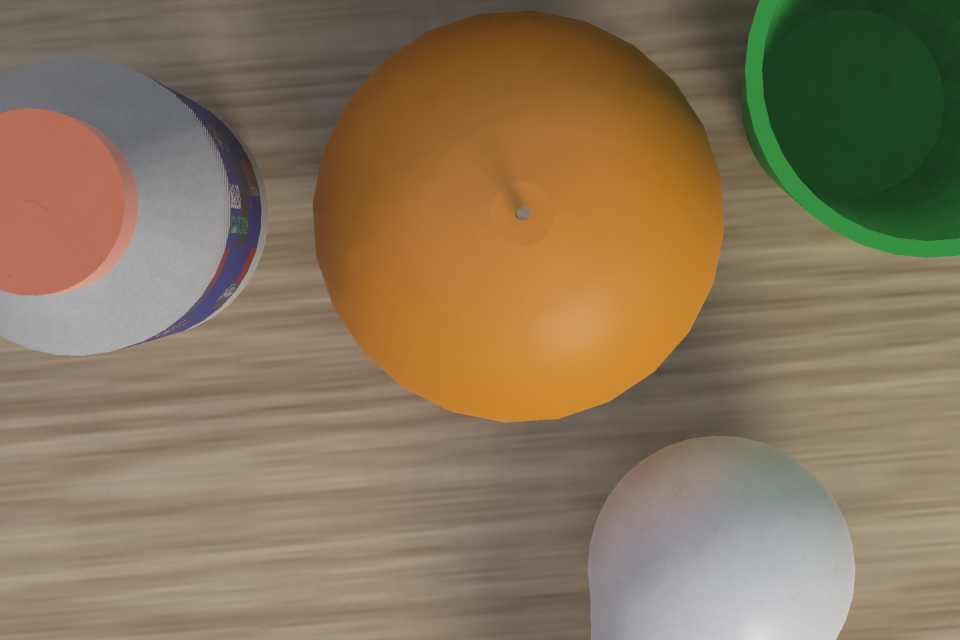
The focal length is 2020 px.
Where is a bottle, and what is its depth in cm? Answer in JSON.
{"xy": [118, 209], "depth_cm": 32.4}
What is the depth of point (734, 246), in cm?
43.8
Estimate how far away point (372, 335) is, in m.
0.38
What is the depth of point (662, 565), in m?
0.39
